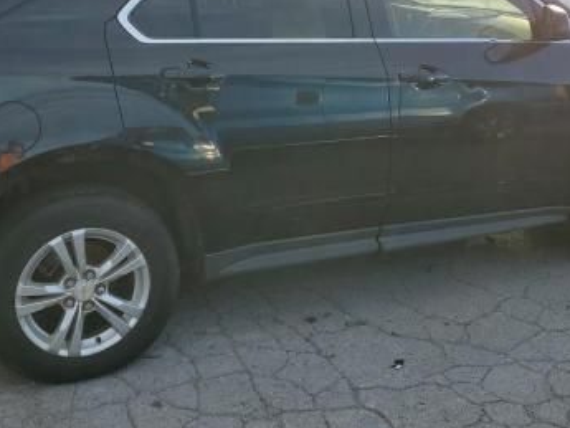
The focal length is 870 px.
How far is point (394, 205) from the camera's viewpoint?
3.73 meters

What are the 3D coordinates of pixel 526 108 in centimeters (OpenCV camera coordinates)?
(109, -48, 391)

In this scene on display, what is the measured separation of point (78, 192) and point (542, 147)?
216cm

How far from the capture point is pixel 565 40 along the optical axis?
404 cm

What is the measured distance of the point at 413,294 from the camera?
4.15 metres

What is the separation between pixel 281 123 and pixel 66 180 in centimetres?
84

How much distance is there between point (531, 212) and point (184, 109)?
6.19 feet

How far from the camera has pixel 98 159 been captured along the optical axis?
9.94 feet

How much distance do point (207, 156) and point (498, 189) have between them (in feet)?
4.87

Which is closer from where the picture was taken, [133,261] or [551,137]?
[133,261]

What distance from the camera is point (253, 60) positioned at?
328 centimetres

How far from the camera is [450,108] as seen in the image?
371cm

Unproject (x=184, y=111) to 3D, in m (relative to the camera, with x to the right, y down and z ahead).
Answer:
(-0.37, -0.37, 3.14)

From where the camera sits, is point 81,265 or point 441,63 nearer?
point 81,265

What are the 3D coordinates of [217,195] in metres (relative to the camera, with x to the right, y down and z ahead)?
(-0.26, -0.07, 3.30)

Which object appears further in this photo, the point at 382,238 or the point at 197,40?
the point at 382,238

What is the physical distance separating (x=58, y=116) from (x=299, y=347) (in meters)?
1.38

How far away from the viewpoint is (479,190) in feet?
12.9

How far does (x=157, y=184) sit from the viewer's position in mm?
3228

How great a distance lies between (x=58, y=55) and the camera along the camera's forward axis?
2.95 meters

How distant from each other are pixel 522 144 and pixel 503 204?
29 centimetres
